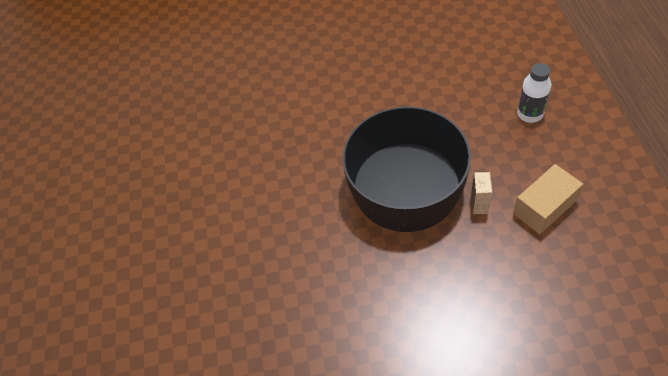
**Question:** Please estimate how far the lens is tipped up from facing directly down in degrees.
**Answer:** 34

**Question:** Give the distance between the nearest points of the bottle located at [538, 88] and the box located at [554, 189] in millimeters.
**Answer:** 126

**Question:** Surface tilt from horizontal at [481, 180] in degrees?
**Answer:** 0

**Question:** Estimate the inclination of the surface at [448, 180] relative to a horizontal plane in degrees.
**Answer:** 0

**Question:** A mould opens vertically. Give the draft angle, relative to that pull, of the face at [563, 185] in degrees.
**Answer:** 90

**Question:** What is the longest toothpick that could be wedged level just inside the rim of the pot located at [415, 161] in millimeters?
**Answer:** 194

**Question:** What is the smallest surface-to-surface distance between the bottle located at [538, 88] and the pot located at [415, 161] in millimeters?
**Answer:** 149

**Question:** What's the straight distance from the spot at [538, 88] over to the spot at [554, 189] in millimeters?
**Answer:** 183

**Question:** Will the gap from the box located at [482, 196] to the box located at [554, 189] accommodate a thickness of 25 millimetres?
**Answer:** Yep

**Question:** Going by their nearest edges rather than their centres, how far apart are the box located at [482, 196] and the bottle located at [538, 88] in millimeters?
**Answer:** 173

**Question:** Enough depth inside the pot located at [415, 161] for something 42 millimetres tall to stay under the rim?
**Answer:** Yep

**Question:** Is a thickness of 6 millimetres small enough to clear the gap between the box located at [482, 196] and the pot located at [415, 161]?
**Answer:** Yep

